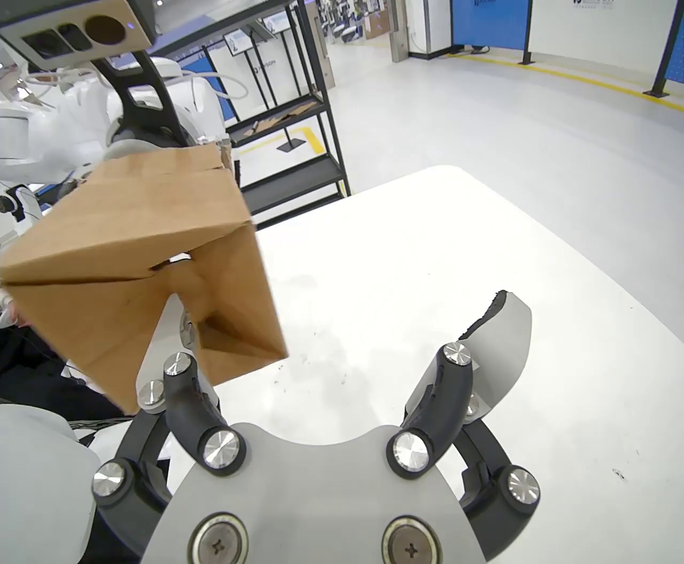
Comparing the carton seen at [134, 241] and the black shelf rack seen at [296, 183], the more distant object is the black shelf rack.
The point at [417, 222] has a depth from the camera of 0.5 metres.
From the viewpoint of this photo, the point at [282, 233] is 0.6 metres away.
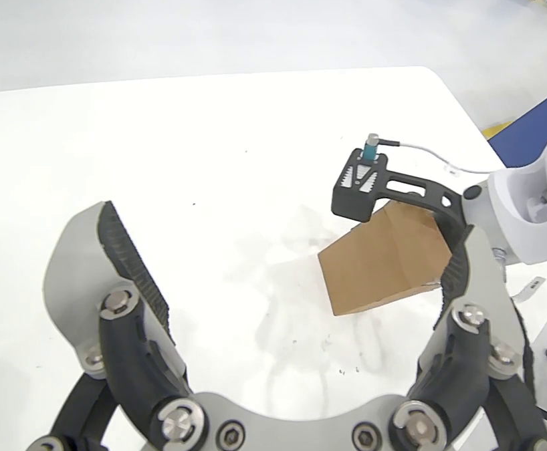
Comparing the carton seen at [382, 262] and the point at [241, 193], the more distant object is the point at [241, 193].
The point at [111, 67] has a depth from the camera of 1.3 metres.
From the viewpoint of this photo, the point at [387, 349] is 0.4 metres away.
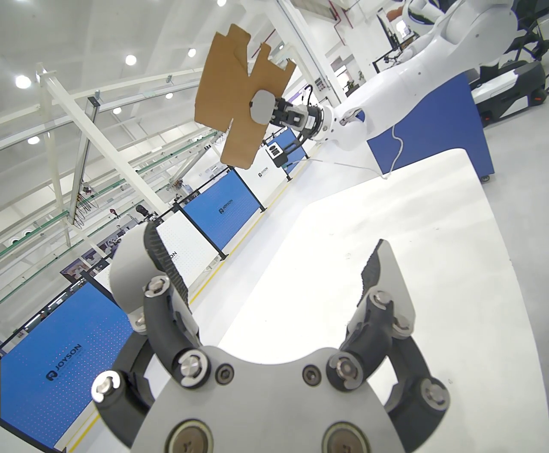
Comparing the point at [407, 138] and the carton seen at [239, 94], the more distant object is the point at [407, 138].
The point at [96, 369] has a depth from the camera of 2.1 metres.
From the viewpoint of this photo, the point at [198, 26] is 4.1 metres away.
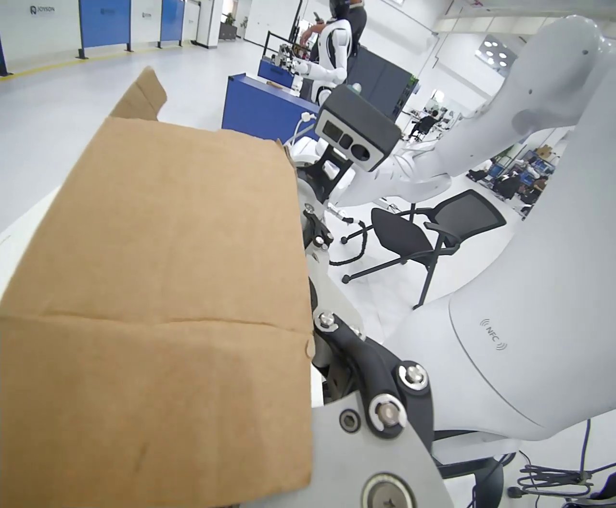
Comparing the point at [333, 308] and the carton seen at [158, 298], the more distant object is the point at [333, 308].
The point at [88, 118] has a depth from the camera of 2.0 metres.
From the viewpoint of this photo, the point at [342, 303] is 0.1 metres away.
